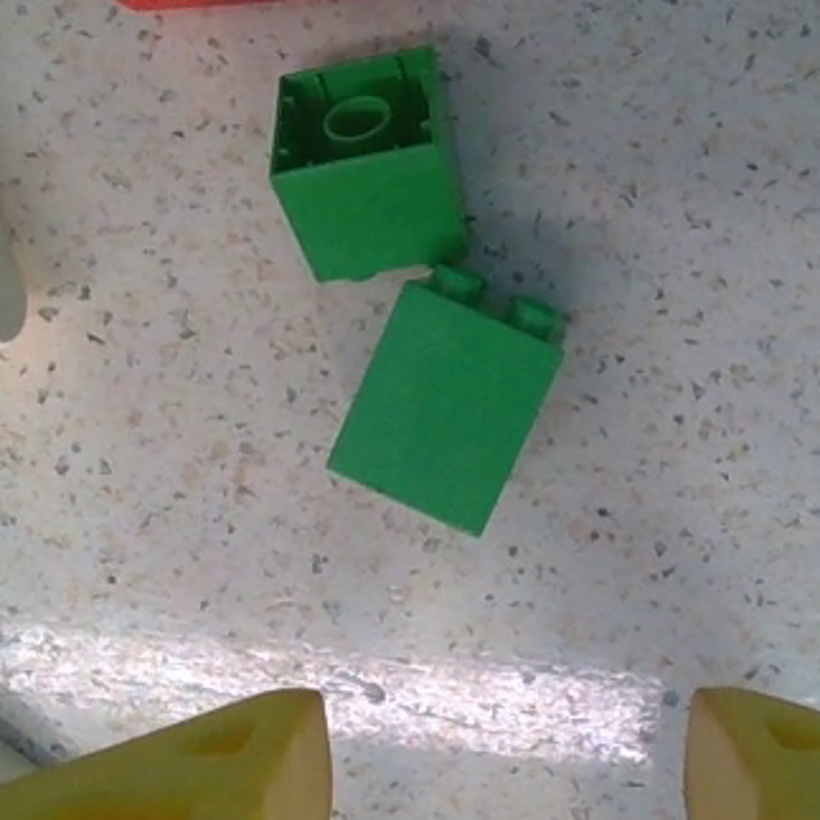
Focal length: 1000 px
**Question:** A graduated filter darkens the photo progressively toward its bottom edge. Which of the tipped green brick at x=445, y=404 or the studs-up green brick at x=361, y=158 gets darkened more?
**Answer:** the tipped green brick

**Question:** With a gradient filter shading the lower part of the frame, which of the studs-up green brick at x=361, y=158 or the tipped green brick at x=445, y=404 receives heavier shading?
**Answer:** the tipped green brick

